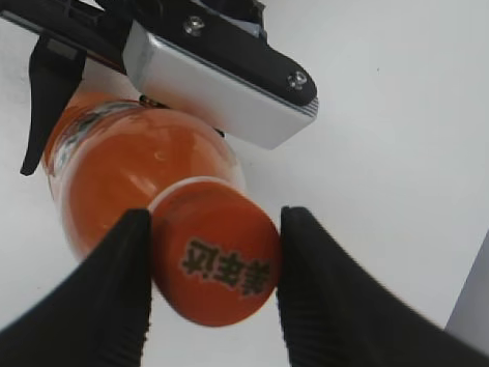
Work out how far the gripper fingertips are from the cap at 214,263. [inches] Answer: 0.6
